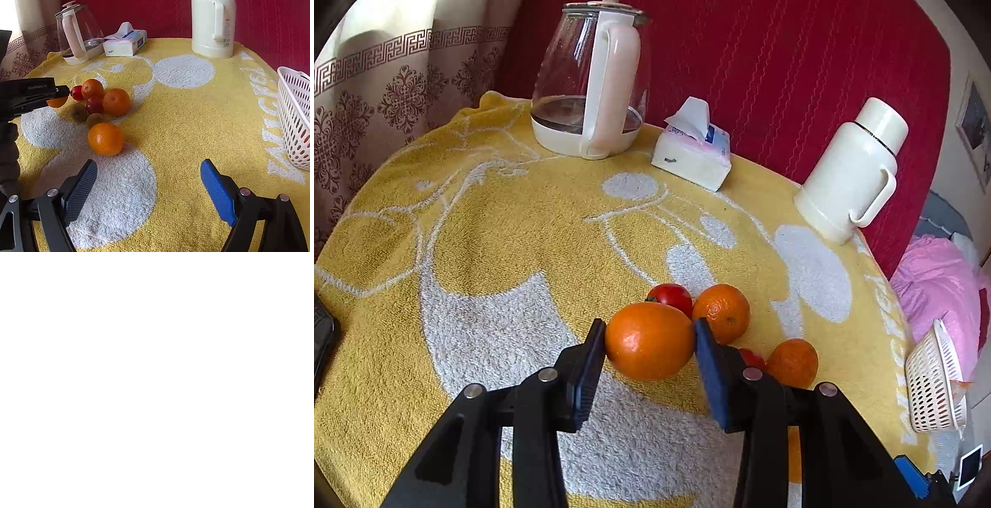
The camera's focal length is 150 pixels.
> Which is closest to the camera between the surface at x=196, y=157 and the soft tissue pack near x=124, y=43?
The surface at x=196, y=157.
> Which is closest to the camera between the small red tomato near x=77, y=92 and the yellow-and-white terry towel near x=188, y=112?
The yellow-and-white terry towel.
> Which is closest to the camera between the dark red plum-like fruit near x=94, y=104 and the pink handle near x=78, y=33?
The dark red plum-like fruit.
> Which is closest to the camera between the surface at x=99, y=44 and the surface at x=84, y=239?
The surface at x=84, y=239.
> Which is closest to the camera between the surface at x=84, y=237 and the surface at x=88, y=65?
The surface at x=84, y=237.
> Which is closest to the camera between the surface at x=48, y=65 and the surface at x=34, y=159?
The surface at x=34, y=159.
